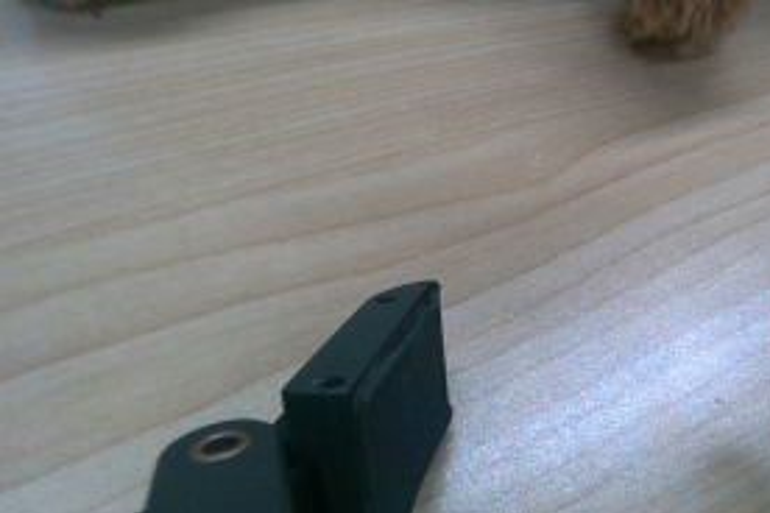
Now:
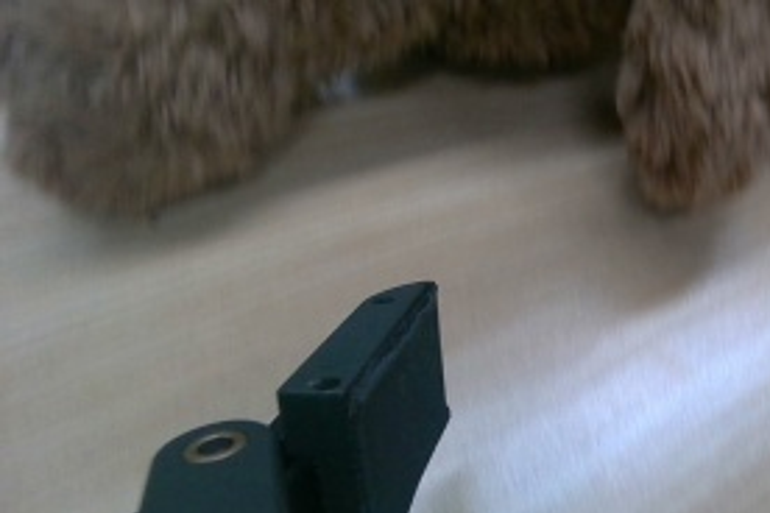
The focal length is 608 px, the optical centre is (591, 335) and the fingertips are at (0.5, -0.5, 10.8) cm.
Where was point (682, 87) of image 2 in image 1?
out of view
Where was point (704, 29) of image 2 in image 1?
out of view
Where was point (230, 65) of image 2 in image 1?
out of view
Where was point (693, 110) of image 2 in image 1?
out of view
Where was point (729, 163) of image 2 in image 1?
[713, 5]
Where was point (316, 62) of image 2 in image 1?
out of view
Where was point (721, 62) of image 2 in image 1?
out of view
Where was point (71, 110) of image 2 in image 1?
out of view
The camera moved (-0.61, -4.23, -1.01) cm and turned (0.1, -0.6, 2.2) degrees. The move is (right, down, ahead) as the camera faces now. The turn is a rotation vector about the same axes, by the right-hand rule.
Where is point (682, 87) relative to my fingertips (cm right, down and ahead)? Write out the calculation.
In image 1: out of view, so can't triangulate
Depth by eye ~ 15.3 cm
Right of the camera = (x - centre x) * depth / focal length = (682 - 591) * 15.3 / 608 = 2.3 cm
Down from the camera = (y - centre y) * depth / focal length = (87 - 335) * 15.3 / 608 = -6.2 cm
From the fingertips = (right, down, depth) - fingertips = (2.3, -6.2, 15.3) - (0.5, -0.5, 10.8) = (1.8, -5.7, 4.5) cm
Between the fingers? no
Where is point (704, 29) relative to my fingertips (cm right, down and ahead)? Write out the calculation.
In image 1: out of view, so can't triangulate
Depth by eye ~ 15.2 cm
Right of the camera = (x - centre x) * depth / focal length = (704 - 591) * 15.2 / 608 = 2.8 cm
Down from the camera = (y - centre y) * depth / focal length = (29 - 335) * 15.2 / 608 = -7.6 cm
From the fingertips = (right, down, depth) - fingertips = (2.8, -7.6, 15.2) - (0.5, -0.5, 10.8) = (2.3, -7.1, 4.4) cm
Between the fingers? no
